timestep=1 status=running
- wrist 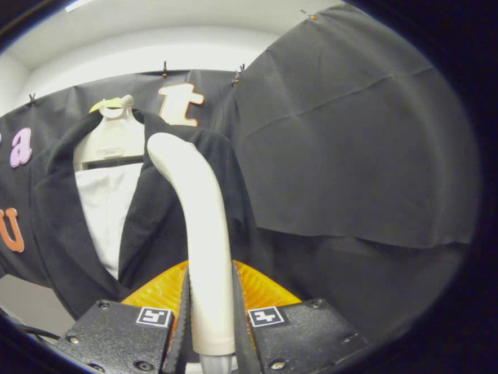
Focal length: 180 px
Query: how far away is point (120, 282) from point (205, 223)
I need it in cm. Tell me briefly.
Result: Straight-line distance, point (205, 223) to point (120, 282): 20.6 centimeters.
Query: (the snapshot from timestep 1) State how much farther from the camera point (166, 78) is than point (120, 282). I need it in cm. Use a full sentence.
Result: Relative to point (120, 282), point (166, 78) is further back by 47.4 centimeters.
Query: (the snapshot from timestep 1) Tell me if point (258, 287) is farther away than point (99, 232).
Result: No.
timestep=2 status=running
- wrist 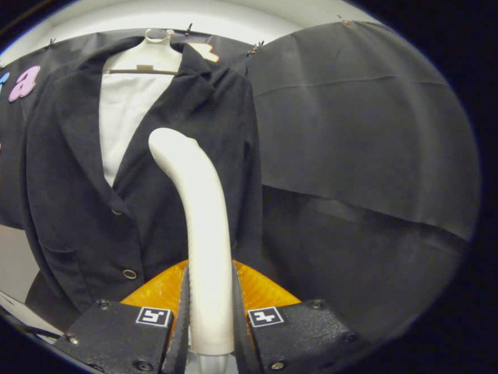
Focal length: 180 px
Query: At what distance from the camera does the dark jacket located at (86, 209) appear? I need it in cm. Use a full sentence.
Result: The dark jacket located at (86, 209) has a depth from the camera of 16.3 centimeters.
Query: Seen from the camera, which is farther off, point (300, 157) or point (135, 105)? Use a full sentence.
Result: Between point (300, 157) and point (135, 105), the one lying at greater depth is point (300, 157).
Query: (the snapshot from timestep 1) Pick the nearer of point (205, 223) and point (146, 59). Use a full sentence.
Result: Of point (205, 223) and point (146, 59), the lower depth value goes to point (205, 223).
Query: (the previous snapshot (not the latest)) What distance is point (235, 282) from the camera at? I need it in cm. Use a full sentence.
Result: Seen from the camera, point (235, 282) lies at a depth of 10.1 centimeters.
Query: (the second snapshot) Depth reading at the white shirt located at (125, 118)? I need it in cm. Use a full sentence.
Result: From where the picture was taken, the white shirt located at (125, 118) is about 17.3 centimeters away.
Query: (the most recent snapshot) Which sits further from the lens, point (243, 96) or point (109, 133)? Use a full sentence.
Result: Comparing how far point (109, 133) and point (243, 96) are from the camera, the farther is point (243, 96).
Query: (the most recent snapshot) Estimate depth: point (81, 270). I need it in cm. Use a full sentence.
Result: Relative to the camera, point (81, 270) sits at a depth of 15.5 centimeters.
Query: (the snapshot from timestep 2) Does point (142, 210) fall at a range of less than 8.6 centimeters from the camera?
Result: No.
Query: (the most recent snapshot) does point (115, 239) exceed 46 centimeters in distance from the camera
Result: No.
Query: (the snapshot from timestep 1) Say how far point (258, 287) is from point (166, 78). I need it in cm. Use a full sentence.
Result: From point (258, 287) to point (166, 78) it is 94.3 centimeters.
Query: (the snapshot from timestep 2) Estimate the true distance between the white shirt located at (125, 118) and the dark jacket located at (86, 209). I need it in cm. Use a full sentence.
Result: The segment joining the white shirt located at (125, 118) and the dark jacket located at (86, 209) has a length of 14.7 centimeters.
